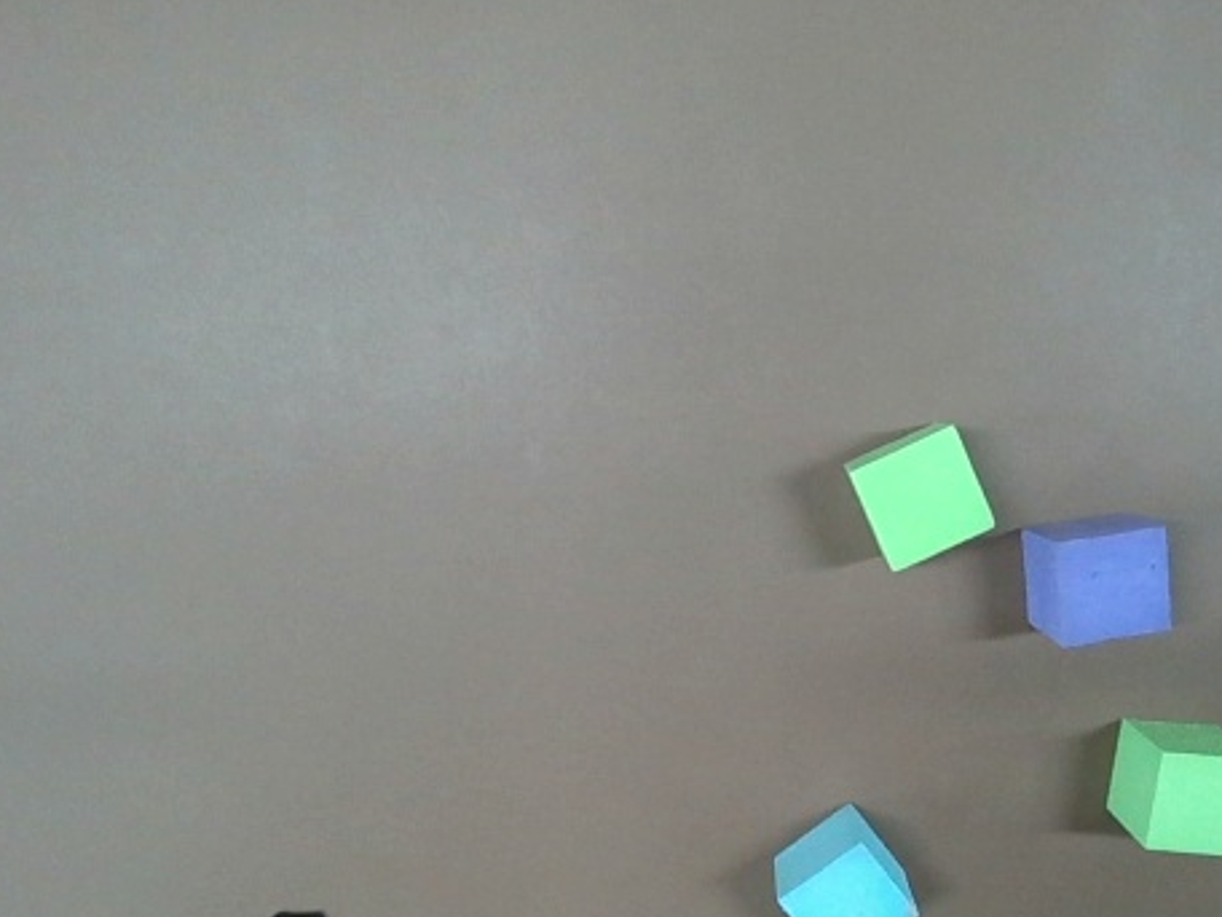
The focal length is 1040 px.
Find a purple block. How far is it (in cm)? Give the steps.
Position in the image: (1097, 569)
Edges: (1028, 587), (1169, 574)
Apparent span = √((1169 - 1028)² + (587 - 574)²) = 142 px
True span ≈ 7.5 cm
Distance = focal length × true span / apparent span = 1040 × 7.5 / 142 = 54.9 cm
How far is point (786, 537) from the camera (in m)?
0.63
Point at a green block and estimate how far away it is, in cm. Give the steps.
Position in the image: (917, 483)
Edges: (899, 442), (945, 550)
Apparent span = √((945 - 899)² + (550 - 442)²) = 117 px
True span ≈ 6.4 cm
Distance = focal length × true span / apparent span = 1040 × 6.4 / 117 = 56.9 cm
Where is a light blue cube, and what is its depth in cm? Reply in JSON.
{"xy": [845, 894], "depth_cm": 60.4}
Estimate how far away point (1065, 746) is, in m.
0.65
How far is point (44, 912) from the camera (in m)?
0.68
